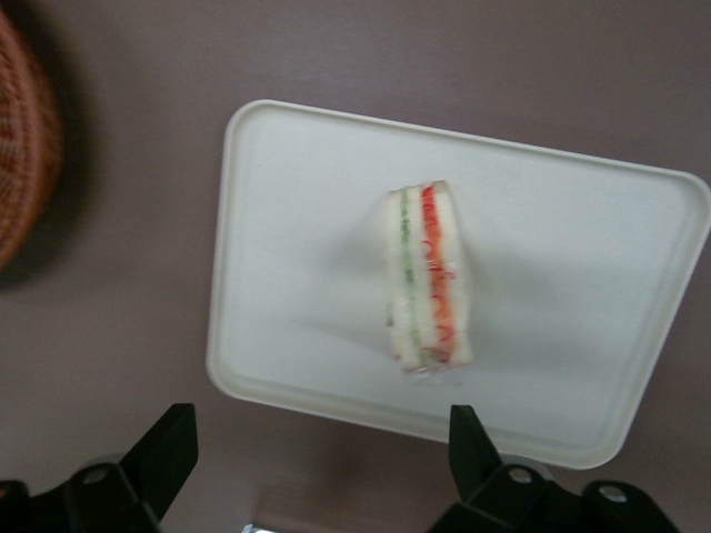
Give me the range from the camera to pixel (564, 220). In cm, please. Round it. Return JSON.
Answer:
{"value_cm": 34}
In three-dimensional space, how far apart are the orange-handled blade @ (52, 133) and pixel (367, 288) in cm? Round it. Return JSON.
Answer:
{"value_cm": null}
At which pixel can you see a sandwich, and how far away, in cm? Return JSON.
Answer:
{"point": [429, 277], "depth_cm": 31}
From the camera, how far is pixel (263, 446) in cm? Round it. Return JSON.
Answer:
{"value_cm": 43}
